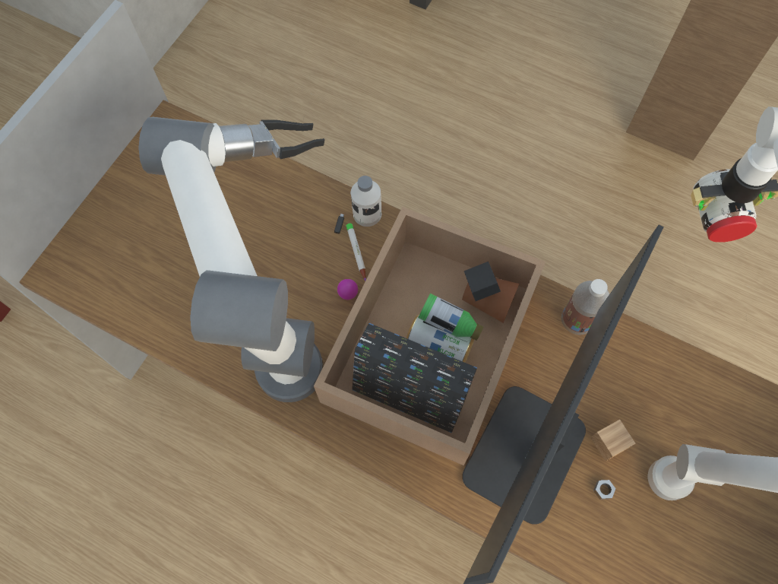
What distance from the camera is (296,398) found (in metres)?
1.40

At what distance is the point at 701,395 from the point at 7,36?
2.65 meters

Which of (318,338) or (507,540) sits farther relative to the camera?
(318,338)

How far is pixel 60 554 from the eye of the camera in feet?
6.52

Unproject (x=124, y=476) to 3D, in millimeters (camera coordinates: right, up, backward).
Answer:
(-752, -523, -2067)

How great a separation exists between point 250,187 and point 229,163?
0.08 m

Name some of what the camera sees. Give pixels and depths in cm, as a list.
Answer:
- nut (610,488): 133.7 cm
- marker (356,249): 152.9 cm

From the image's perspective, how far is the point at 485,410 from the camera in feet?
4.22

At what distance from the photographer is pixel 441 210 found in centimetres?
238.9

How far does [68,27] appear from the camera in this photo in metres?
2.65

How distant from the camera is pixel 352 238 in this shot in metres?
1.54

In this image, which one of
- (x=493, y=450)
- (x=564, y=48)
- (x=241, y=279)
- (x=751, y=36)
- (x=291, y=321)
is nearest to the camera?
(x=241, y=279)

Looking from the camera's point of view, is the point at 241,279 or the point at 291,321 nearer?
the point at 241,279

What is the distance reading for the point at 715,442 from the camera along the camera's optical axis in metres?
1.38

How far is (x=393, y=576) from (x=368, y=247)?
37.60 inches

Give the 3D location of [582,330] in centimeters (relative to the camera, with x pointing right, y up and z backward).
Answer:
(38.3, -7.6, -144.1)

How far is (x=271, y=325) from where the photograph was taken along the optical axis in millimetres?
967

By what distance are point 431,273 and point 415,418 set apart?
12.13 inches
